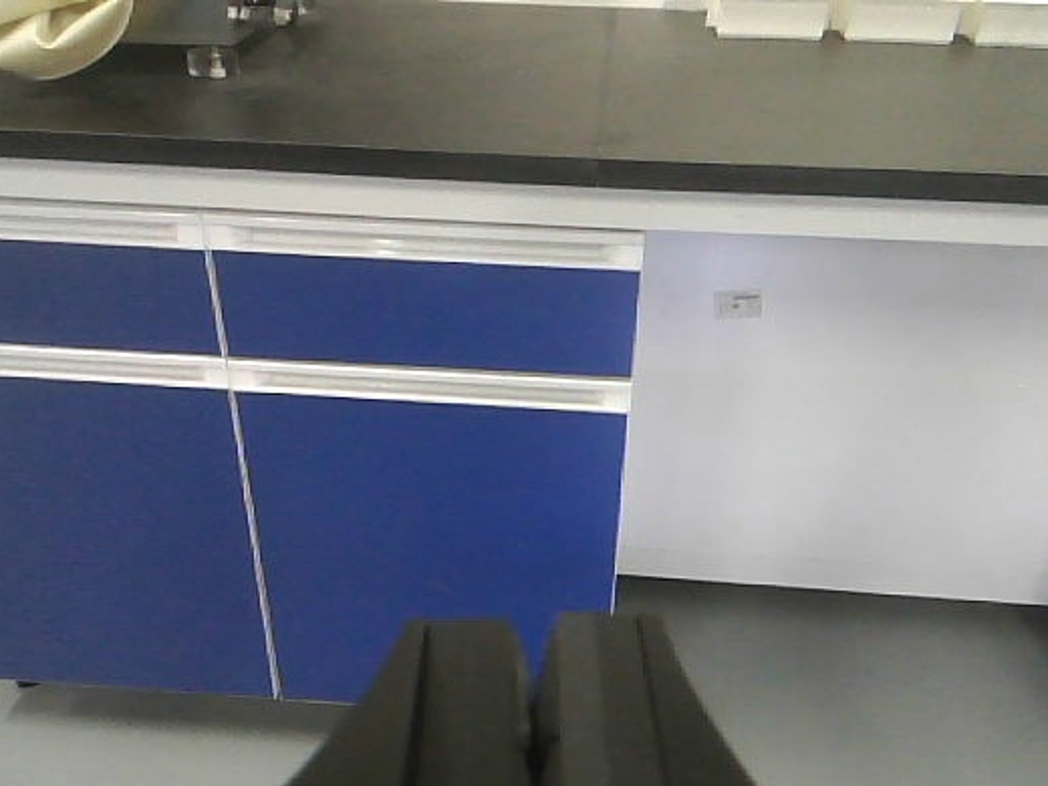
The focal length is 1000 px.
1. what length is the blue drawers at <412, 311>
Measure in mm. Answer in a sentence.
I'd guess 379 millimeters.
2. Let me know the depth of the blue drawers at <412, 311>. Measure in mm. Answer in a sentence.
The depth is 917 millimeters.
